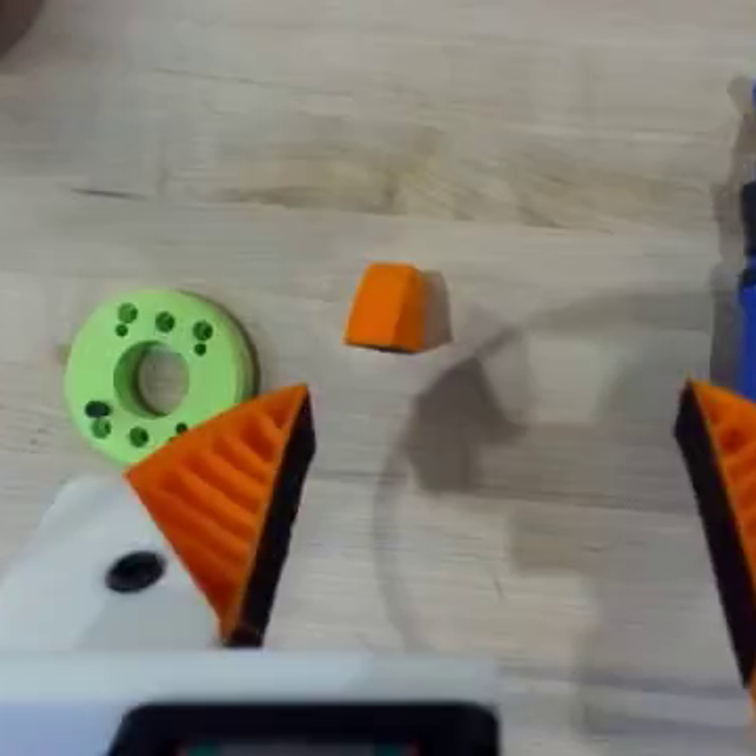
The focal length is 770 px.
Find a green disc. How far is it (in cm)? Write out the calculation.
Location: (150, 318)
Edge pixels: (70, 411), (232, 319)
Size in pixels = sqrt((232 - 70)^2 + (411 - 319)^2) = 186 px
Physical size ≈ 9.1 cm
Depth = focal length * physical size / size in pixels = 770 * 9.1 / 186 = 37.7 cm
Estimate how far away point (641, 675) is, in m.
0.382
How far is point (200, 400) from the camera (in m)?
0.372
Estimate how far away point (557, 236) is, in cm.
38.6
